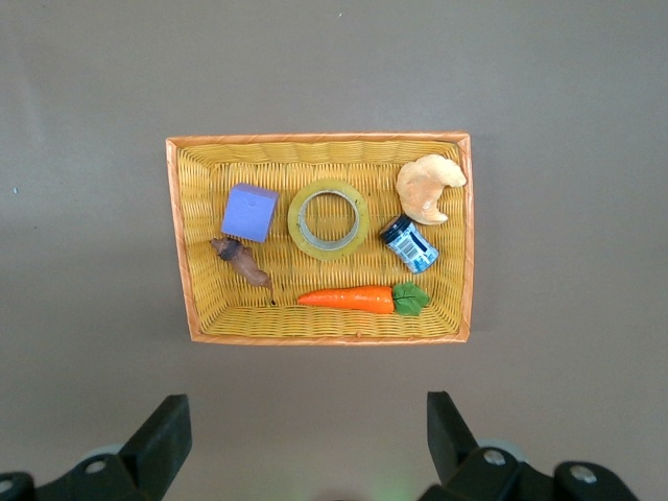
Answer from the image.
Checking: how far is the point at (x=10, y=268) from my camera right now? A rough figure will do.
63 centimetres.
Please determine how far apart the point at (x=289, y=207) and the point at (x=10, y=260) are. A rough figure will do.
45 centimetres.
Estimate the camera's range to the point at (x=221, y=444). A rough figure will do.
67 centimetres.
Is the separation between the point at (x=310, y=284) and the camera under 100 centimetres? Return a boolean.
True
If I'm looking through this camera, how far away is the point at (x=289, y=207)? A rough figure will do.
59 centimetres.
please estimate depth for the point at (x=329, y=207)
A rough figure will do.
59 centimetres.
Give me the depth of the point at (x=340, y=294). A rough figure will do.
60 centimetres.
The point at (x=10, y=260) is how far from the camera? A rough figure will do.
63 centimetres.
